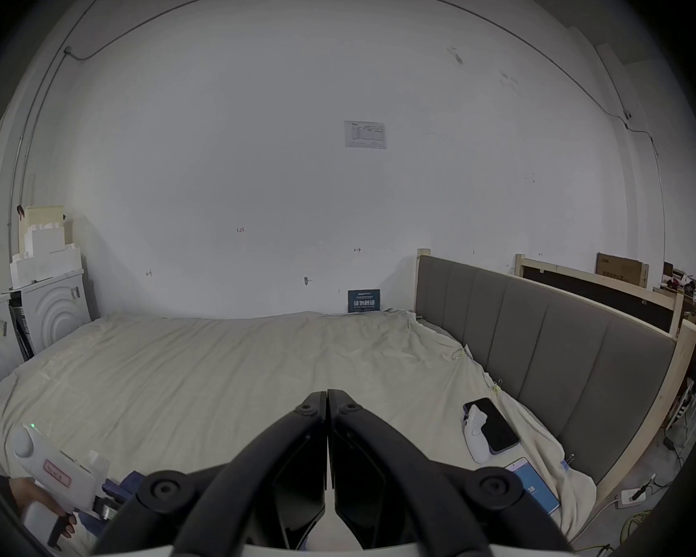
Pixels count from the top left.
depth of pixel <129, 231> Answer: ~99 centimeters
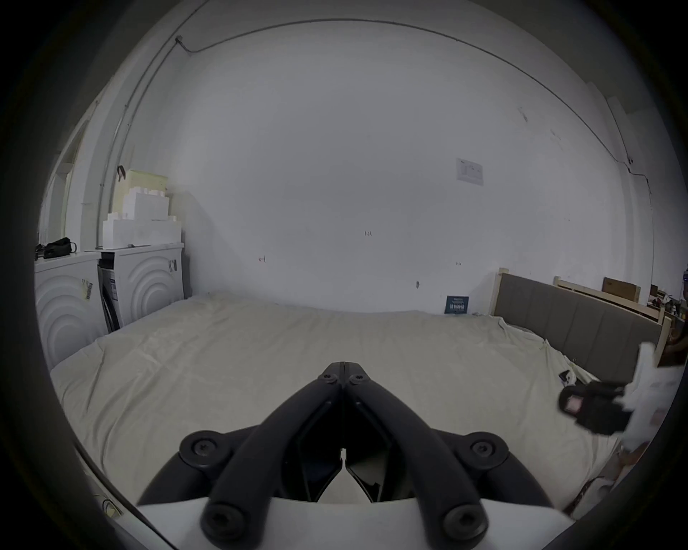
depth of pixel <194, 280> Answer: ~124 centimeters
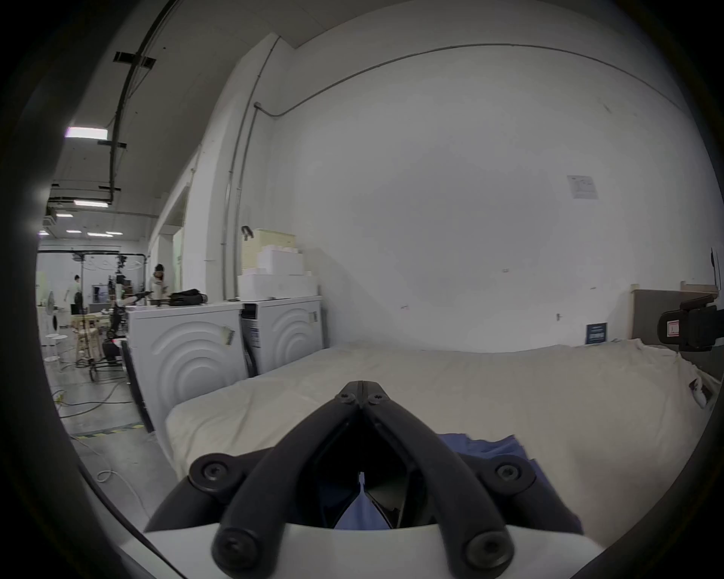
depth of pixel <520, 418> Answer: ~41 centimeters
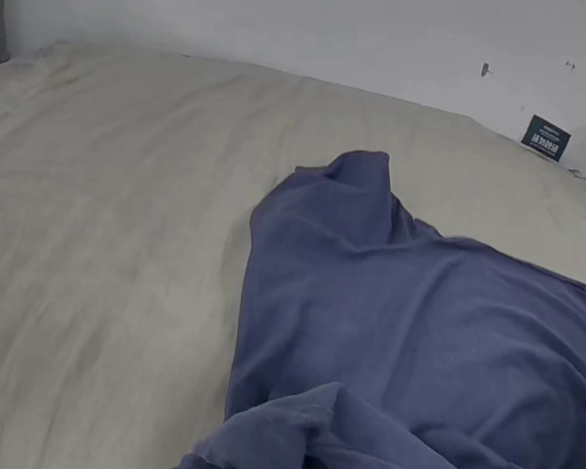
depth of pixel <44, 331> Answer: ~22 centimeters
